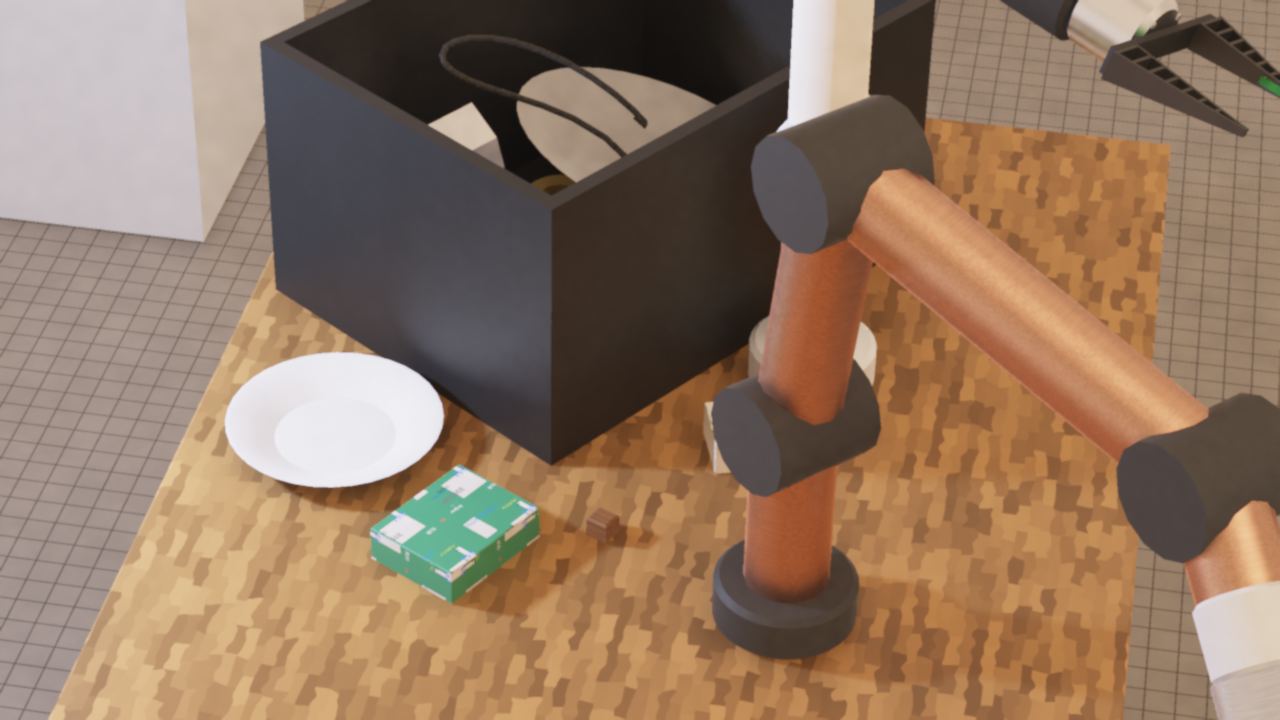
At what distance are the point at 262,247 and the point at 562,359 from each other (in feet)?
5.047

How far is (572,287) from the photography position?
2152mm

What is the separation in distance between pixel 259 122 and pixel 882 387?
66.76 inches

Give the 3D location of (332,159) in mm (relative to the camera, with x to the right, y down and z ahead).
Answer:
(-222, -144, 2259)

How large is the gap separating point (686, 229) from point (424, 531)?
29.1cm

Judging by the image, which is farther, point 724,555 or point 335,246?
point 335,246

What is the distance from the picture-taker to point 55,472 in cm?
332.6

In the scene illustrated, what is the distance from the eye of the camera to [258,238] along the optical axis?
3678 millimetres

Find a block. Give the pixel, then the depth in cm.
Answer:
[602, 525], 215.3 cm

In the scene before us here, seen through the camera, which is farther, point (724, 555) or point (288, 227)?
point (288, 227)

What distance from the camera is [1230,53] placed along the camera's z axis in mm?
2065

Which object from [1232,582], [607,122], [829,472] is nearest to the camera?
[1232,582]

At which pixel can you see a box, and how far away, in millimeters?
[455,533], 2124 millimeters

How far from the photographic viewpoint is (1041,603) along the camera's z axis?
2.120m

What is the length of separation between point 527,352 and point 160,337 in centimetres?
141.0

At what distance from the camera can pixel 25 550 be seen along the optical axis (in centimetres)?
322.5

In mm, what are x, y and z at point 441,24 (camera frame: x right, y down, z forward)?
(-151, -255, 2380)

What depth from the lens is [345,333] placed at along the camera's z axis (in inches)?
92.46

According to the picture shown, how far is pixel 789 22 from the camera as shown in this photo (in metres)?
2.436
